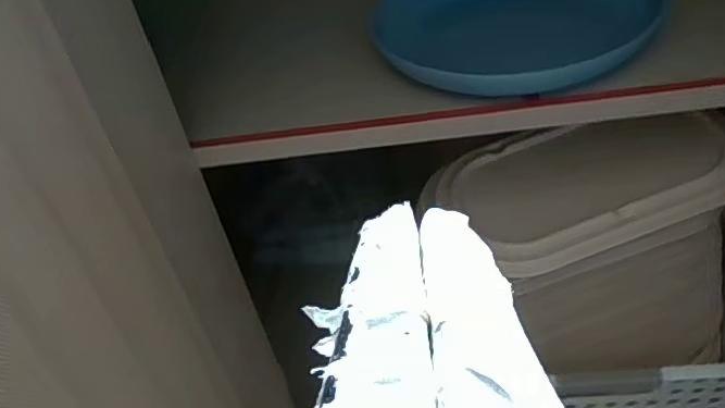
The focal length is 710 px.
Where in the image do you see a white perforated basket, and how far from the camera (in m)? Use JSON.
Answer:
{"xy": [674, 398], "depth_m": 0.548}

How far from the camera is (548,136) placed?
560 mm

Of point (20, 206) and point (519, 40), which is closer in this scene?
point (20, 206)

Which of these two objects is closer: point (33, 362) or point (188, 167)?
point (33, 362)

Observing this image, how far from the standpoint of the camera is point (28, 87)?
284 mm

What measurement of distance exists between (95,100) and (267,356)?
0.975ft

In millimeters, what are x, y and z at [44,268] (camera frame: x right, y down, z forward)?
(-127, 26, 280)

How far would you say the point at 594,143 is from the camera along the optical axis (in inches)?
21.35

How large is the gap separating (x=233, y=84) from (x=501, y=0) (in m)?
0.21

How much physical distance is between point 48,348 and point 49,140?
3.36 inches

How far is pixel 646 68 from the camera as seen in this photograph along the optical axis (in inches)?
17.84

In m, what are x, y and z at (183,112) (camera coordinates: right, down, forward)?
(-0.124, -0.063, 0.499)

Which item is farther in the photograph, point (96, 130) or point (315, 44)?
point (315, 44)

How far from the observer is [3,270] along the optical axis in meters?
0.26

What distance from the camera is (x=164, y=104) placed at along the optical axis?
1.381 ft

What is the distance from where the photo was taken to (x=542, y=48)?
19.23 inches

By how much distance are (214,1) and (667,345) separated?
18.90 inches

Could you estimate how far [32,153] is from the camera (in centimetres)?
28.1

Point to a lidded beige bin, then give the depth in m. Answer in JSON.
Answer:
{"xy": [597, 204], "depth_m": 0.501}
